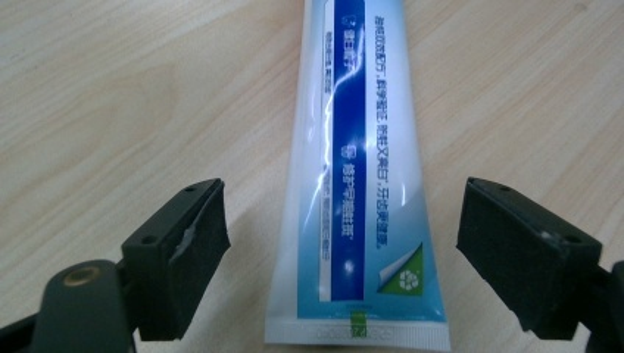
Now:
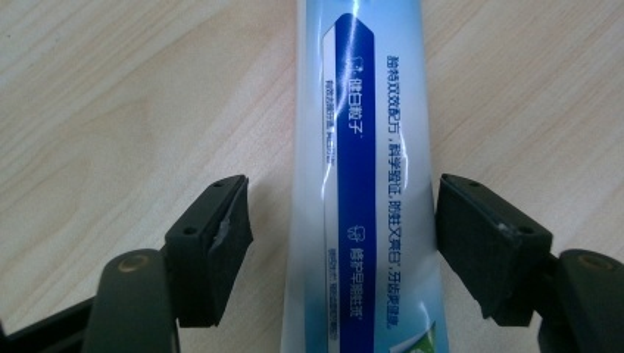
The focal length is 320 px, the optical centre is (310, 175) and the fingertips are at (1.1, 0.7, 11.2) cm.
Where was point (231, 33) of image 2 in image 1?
[251, 22]
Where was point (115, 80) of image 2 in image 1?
[151, 49]
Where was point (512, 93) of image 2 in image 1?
[483, 75]
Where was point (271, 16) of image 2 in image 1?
[283, 11]
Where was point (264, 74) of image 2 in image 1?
[274, 51]
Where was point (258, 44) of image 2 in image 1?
[272, 30]
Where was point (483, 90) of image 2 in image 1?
[458, 72]
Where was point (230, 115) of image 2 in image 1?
[243, 80]
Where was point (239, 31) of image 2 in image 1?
[257, 21]
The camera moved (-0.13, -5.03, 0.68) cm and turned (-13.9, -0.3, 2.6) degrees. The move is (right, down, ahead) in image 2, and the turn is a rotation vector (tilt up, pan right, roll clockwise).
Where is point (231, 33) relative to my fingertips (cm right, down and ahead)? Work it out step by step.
Same point in image 1: (251, 22)
Lens distortion: small
Without the rotation = (251, 22) rotated by (13.9, 0.3, -2.6) degrees = (233, -85)
Shift in y = -85 − 33 = -118 px
Pixels from centre = -85 − 175 = -260 px
Depth = (focal length × move down − pixels from centre × move ahead) / shift = (320 × (-5.03) − (-260) × 0.68) / (-118) = (-1609.6 − (-176.8)) / (-118) = -1432.8 / (-118) = 12.1 cm
Right of the camera = (x − centre x) × depth / focal length = (231 − 310) × 12.1 / 320 = -3.0 cm
Down from the camera = (y − centre y) × depth / focal length = (33 − 175) × 12.1 / 320 = -5.4 cm
From the fingertips = (right, down, depth) − fingertips = (-3.0, -5.4, 12.1) − (1.1, 0.7, 11.2) = (-4.1, -6.1, 0.9) cm
Between the fingers? no
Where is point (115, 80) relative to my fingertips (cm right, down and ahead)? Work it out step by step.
Same point in image 1: (151, 49)
Lens distortion: small
Without the rotation = (151, 49) rotated by (13.9, 0.3, -2.6) degrees = (123, -43)
Shift in y = -43 − 80 = -123 px
Pixels from centre = -43 − 175 = -218 px
Depth = (focal length × move down − pixels from centre × move ahead) / shift = (320 × (-5.03) − (-218) × 0.68) / (-123) = (-1609.6 − (-148.24)) / (-123) = -1461.36 / (-123) = 11.9 cm
Right of the camera = (x − centre x) × depth / focal length = (115 − 310) × 11.9 / 320 = -7.3 cm
Down from the camera = (y − centre y) × depth / focal length = (80 − 175) × 11.9 / 320 = -3.5 cm
From the fingertips = (right, down, depth) − fingertips = (-7.3, -3.5, 11.9) − (1.1, 0.7, 11.2) = (-8.4, -4.2, 0.7) cm
Between the fingers? no
